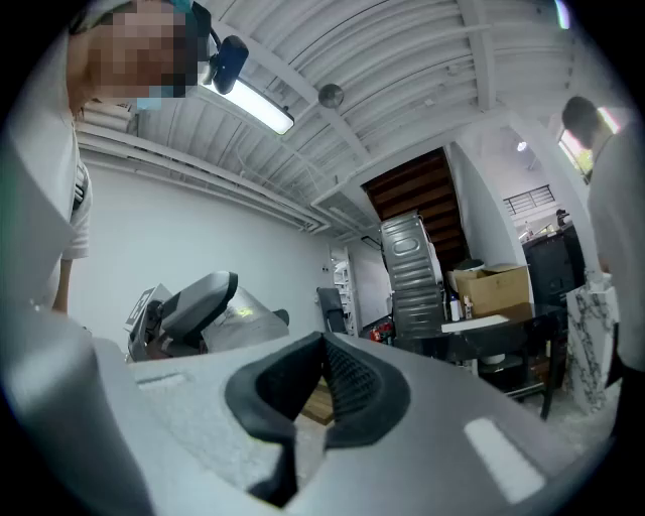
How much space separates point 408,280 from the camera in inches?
58.38

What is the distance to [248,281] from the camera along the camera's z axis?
1.918 m

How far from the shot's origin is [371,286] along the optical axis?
4.169 metres

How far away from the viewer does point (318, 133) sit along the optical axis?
4.810 feet

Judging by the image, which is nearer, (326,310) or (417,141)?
(417,141)

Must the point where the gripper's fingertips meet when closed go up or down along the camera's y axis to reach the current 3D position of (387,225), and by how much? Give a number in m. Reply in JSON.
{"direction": "up", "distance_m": 0.456}

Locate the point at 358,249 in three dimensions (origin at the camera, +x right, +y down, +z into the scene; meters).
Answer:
(0.975, -0.259, 4.200)

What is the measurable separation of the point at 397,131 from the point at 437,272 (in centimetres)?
172.2

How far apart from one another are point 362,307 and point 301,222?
8.234ft

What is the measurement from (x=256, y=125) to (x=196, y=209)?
52.83 inches

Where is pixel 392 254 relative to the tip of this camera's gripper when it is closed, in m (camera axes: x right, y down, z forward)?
(0.791, -0.101, 1.533)

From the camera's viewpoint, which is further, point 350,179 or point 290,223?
point 290,223

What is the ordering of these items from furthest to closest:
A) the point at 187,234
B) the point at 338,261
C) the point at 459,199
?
the point at 338,261 → the point at 459,199 → the point at 187,234

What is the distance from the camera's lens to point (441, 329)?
0.812 m

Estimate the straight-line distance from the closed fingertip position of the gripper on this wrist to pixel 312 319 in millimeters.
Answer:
2582

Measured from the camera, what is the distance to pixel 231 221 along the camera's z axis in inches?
77.66

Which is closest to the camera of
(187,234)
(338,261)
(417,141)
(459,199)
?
(417,141)

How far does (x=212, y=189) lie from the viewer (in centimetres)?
179.2

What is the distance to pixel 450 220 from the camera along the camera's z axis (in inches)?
82.52

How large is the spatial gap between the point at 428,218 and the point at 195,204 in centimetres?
355.7

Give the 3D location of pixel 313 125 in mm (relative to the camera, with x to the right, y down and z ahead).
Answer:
(-108, -1481, 1365)

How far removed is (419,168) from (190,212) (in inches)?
124.79

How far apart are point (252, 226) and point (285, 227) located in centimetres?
64.5

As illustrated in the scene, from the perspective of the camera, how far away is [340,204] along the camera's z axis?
9.294 ft

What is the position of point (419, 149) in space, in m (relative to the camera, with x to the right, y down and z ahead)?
(1.163, -1.322, 1.421)

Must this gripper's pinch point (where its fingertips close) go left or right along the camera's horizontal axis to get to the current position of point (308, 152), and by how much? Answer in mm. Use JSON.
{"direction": "left", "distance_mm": 183}

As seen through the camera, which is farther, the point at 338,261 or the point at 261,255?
the point at 338,261
